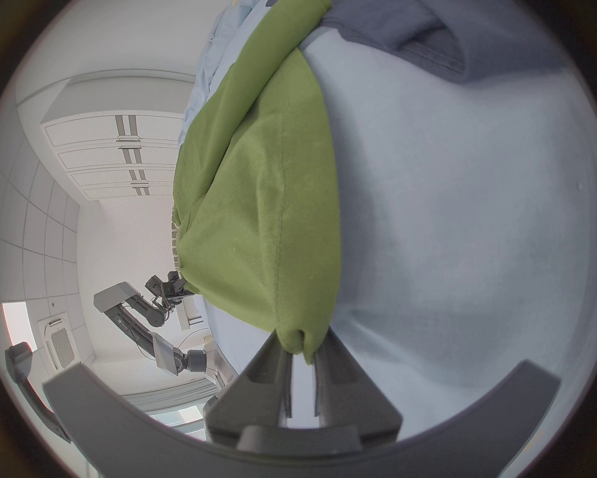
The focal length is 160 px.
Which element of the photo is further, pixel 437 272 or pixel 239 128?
pixel 239 128

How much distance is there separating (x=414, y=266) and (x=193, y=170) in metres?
0.24

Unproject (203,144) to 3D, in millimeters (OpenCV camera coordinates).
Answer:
(-105, -106, 148)

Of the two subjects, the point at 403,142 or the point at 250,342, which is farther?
the point at 250,342

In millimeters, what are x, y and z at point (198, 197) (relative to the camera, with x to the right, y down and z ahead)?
(-137, -58, 199)

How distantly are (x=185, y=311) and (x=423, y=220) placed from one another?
3.63 meters

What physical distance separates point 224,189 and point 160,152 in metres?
1.85

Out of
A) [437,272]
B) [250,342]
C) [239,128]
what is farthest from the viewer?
[250,342]

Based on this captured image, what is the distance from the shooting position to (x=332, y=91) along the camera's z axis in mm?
66

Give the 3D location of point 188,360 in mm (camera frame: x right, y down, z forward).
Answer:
(-354, 394, 381)

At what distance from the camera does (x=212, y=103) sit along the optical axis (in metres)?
0.12

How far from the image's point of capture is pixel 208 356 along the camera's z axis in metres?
0.41

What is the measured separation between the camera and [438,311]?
0.139 ft

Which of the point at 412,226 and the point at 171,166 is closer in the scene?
the point at 412,226

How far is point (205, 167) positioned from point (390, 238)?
19.2 centimetres

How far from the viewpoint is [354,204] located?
0.07 meters

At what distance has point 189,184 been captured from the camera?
19.6 cm

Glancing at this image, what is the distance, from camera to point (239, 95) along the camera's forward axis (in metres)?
0.10

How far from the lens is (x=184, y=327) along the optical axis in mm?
2480

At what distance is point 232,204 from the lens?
122 millimetres

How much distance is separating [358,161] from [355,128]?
0.02 metres

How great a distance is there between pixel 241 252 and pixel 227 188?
0.05m

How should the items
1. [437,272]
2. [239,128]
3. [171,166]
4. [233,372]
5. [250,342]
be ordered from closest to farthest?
[437,272]
[239,128]
[250,342]
[233,372]
[171,166]
